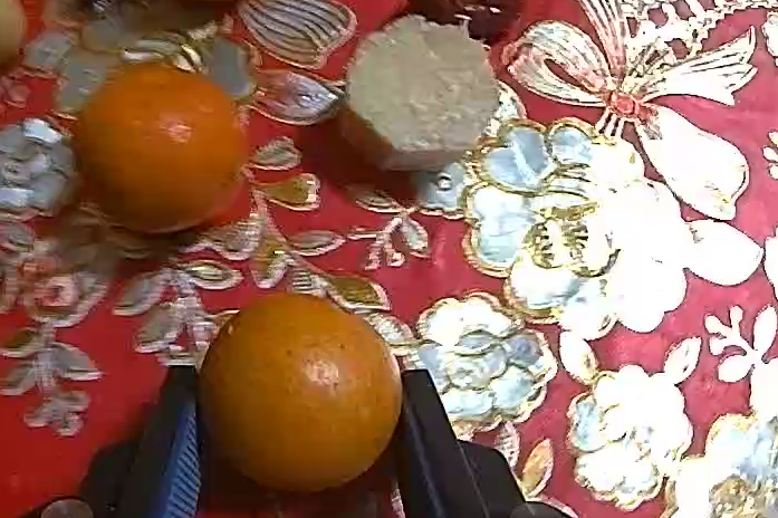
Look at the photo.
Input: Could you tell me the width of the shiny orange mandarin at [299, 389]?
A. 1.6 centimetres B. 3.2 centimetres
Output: B. 3.2 centimetres
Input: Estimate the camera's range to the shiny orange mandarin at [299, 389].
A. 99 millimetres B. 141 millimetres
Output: A. 99 millimetres
